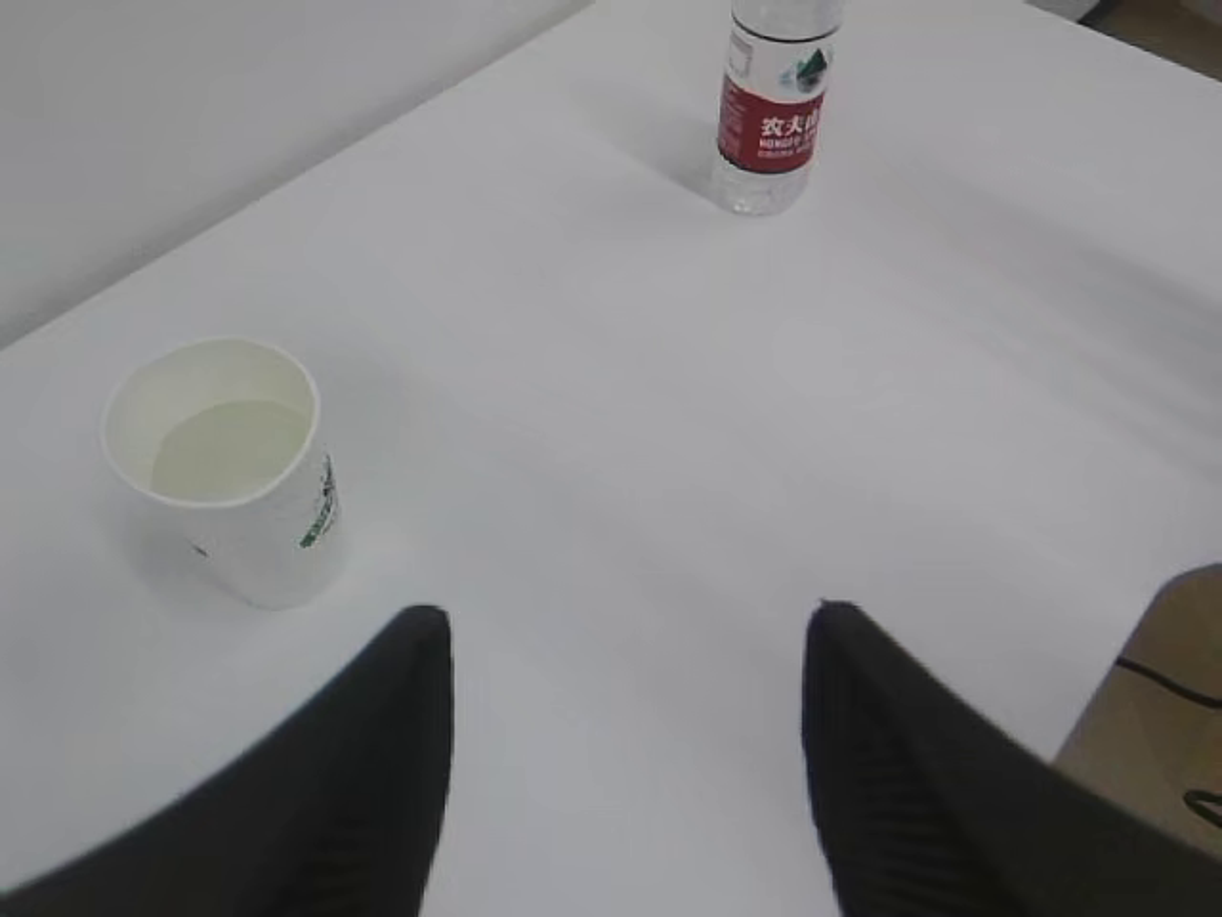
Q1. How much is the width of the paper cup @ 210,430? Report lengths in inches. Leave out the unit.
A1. 3.0

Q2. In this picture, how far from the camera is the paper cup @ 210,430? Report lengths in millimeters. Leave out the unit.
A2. 427

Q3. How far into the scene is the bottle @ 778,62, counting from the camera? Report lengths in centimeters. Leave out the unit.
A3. 54.8

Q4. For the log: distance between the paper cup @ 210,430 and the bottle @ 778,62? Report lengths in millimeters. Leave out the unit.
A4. 370

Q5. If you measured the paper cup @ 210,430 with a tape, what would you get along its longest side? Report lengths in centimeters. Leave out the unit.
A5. 12.3

